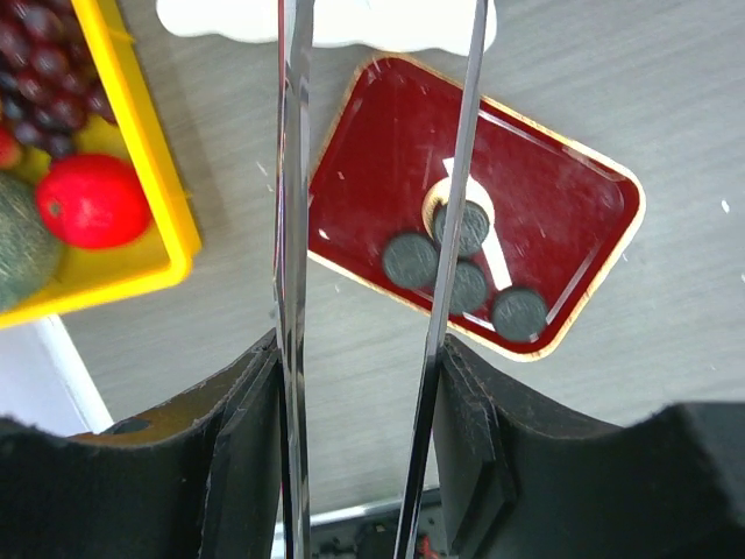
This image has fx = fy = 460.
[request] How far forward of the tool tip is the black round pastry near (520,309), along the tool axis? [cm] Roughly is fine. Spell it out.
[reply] Fourteen centimetres
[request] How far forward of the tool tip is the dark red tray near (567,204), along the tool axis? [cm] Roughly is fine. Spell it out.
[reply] Nineteen centimetres
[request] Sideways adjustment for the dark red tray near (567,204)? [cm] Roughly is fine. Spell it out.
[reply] Right: sixteen centimetres
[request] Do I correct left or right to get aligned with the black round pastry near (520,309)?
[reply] Right
